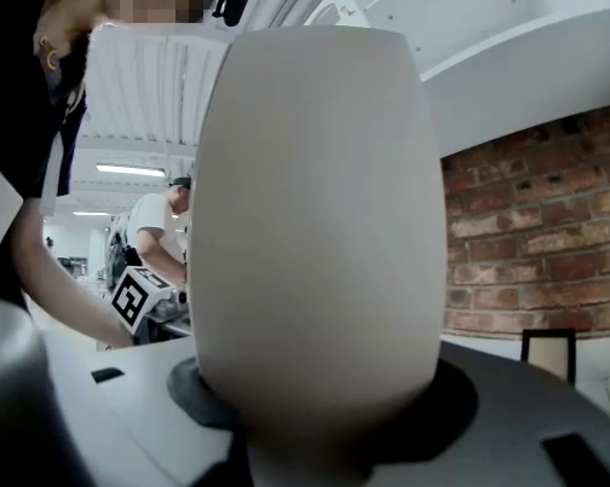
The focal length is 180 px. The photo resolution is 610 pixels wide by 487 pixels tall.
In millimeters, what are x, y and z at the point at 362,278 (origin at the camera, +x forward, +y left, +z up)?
(52, -17, -10)

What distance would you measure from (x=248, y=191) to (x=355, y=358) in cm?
6.3

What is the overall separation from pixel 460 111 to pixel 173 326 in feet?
1.713

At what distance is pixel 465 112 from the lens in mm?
196

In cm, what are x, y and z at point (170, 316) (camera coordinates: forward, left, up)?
(20.9, 18.1, -9.7)

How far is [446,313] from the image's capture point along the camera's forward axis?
388 millimetres

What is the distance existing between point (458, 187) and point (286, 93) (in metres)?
0.509

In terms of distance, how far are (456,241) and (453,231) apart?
1.05 inches

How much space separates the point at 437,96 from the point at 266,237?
1.054 ft

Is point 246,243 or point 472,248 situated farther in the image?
point 472,248

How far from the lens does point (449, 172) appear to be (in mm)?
377

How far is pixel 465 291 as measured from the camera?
350 millimetres

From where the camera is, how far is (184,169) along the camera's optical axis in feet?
8.767

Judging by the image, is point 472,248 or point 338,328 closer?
point 338,328

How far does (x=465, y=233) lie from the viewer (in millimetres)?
354

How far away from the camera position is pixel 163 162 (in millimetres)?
2353

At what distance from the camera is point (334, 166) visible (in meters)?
0.053

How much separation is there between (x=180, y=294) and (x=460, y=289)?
592mm

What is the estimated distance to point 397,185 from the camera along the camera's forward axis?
51mm

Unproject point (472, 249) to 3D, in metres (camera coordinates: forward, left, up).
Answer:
(0.339, -0.402, -0.017)
